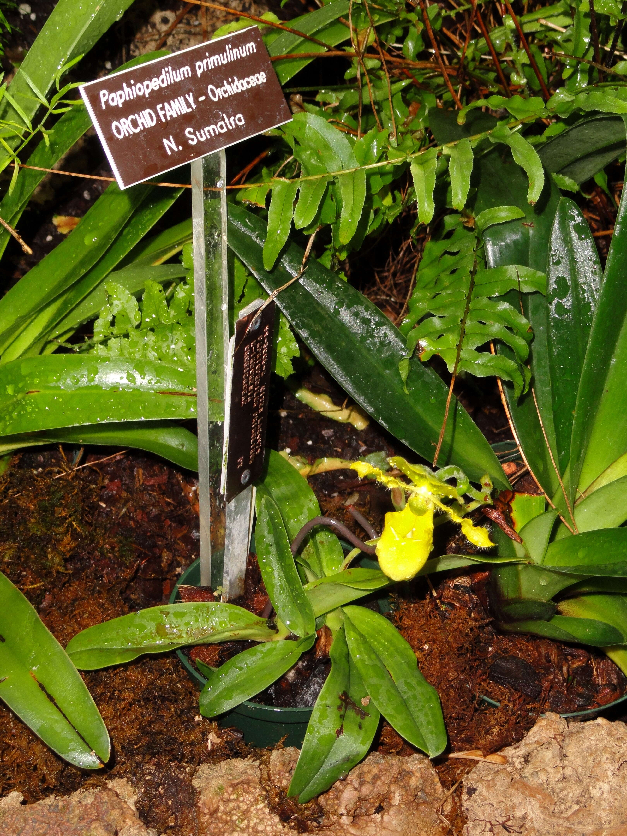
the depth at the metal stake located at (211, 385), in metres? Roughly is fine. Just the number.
0.52
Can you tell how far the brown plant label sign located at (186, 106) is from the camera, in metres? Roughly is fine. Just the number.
0.47
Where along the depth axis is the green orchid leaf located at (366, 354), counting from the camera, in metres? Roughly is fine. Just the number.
0.59
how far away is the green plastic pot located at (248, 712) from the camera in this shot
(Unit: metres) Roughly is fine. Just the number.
0.56
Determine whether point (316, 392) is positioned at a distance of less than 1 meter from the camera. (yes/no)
yes
